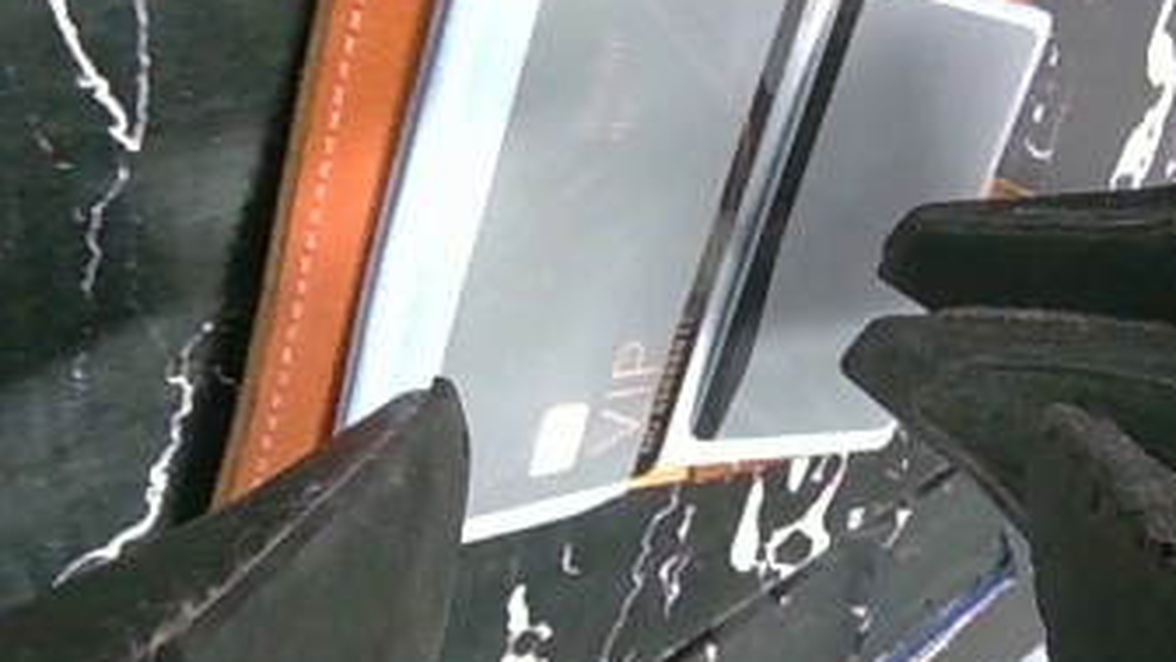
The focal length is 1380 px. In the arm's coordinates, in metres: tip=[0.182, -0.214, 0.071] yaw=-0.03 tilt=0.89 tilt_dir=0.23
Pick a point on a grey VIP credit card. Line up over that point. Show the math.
Grey VIP credit card: pixel (589, 131)
Going straight down, the gripper lands at: (459, 243)
Gap right in the image ≈ 0.022 m
Gap up in the image ≈ 0.007 m
Image right, in the arm's axes = (cos(yaw), sin(yaw)) = (cos(-0.03), sin(-0.03)) = (1.000, -0.030)
Image up, in the arm's axes = (-sin(yaw), cos(yaw)) = (0.030, 1.000)
Move = gap right × image right + gap up × image up = 0.022 × (1.000, -0.030) + 0.007 × (0.030, 1.000) = (0.022, 0.006) m
New position = tip + move = (0.182, -0.214) + (0.022, 0.006) = (0.204, -0.208) m
Length of the move = √(0.022² + 0.006²) = 0.023 m
Lined up before moving (within 0.02 m)? 0.023 ≥ 0.02, so no
